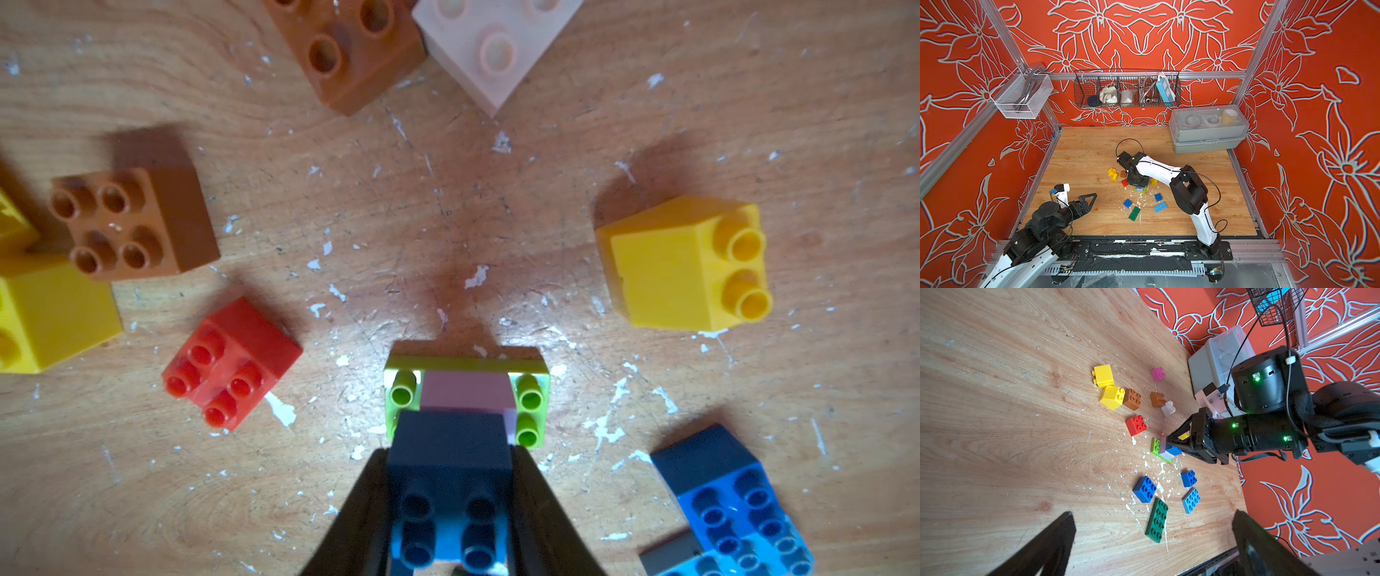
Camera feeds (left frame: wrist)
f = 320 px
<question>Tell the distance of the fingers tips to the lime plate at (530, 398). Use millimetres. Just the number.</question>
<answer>42</answer>
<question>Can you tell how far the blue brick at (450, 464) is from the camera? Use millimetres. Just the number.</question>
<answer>73</answer>
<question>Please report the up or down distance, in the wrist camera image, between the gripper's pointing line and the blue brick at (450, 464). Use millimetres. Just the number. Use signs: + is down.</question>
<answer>-20</answer>
